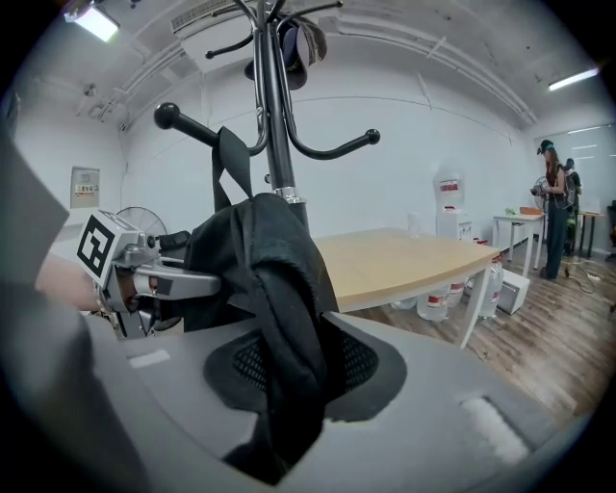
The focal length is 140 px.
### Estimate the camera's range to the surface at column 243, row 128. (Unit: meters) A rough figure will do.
1.12 m

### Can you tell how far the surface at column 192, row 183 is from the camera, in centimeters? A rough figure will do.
122 cm

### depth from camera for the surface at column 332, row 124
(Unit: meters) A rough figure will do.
1.10 m

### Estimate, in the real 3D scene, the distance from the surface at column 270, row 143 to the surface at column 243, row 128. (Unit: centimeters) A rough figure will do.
148 cm

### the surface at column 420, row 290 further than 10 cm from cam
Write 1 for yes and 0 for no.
1

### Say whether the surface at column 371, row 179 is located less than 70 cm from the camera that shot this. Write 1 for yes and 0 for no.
0

